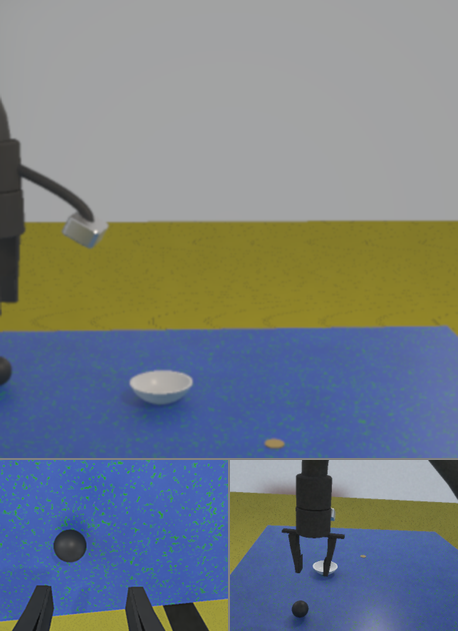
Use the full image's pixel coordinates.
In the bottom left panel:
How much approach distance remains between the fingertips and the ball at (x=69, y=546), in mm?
75 mm
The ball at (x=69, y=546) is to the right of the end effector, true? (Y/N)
N
